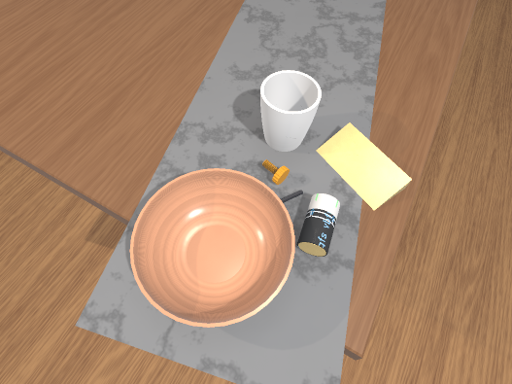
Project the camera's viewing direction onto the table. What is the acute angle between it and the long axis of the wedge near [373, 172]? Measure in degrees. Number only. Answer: 39
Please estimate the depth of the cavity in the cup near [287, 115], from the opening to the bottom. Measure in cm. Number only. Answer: 8.1
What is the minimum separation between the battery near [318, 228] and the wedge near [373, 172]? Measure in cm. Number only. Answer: 4.1
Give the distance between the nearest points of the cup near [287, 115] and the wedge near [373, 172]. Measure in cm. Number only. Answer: 2.2
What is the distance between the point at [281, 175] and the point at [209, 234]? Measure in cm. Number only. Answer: 10.8
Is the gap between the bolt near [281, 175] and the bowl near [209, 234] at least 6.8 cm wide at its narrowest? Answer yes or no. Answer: no
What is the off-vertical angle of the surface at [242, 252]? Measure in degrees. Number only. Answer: 89
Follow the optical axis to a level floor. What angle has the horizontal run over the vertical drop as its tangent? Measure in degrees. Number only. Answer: 29
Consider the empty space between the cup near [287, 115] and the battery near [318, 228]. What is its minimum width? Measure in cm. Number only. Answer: 7.5
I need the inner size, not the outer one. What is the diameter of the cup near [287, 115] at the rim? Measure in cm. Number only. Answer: 6.3
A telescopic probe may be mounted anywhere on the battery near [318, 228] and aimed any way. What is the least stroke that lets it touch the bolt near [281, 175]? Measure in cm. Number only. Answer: 4.2
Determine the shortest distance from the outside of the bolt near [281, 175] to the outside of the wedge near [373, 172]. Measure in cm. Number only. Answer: 5.6
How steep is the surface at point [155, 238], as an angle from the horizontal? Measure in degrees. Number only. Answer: 47
